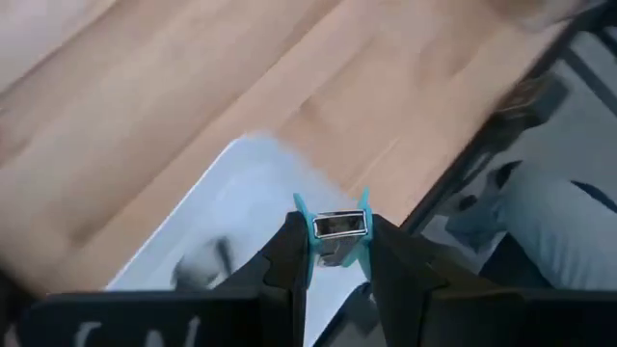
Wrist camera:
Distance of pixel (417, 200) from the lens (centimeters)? 32.6 cm
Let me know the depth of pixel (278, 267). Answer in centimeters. 6.7 cm
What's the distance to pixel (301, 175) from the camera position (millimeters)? 303 mm
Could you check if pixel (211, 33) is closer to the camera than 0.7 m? yes
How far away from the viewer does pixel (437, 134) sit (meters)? 0.335 m
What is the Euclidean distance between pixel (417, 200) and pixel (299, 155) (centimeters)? 13.3 cm
